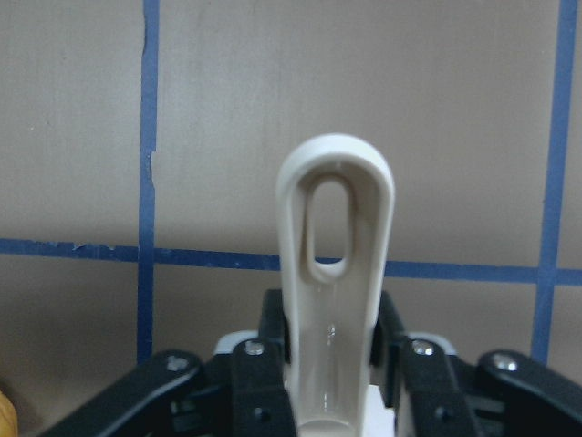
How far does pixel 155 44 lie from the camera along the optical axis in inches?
10.47

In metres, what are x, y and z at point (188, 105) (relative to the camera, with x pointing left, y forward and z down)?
(0.064, 0.265, -0.071)

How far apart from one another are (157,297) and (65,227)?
0.248 feet

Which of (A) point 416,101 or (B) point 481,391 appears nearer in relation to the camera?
(B) point 481,391

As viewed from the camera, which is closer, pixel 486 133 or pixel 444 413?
pixel 444 413

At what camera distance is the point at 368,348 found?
13.9cm

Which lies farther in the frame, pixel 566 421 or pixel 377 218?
pixel 377 218

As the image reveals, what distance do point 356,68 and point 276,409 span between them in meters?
0.218

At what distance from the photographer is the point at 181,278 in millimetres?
266

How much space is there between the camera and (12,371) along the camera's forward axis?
277 millimetres

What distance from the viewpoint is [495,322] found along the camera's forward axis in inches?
9.79

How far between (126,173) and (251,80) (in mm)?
98

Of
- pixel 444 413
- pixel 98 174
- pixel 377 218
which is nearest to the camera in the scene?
pixel 444 413

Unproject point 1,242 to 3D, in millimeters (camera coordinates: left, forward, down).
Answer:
(189, 276, 16)

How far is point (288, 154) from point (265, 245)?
0.058 m

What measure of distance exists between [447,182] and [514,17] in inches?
4.09

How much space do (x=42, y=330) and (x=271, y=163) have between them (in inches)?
7.24

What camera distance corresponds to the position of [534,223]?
0.245 metres

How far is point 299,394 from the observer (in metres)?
0.159

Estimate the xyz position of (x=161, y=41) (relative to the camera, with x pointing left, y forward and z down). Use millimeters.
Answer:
(82, 266, -112)

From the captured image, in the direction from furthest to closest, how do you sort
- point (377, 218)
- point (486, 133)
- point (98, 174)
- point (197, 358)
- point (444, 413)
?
point (98, 174) > point (486, 133) > point (377, 218) > point (197, 358) > point (444, 413)

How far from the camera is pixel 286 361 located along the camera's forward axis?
0.135 m

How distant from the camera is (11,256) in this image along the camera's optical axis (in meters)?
0.277
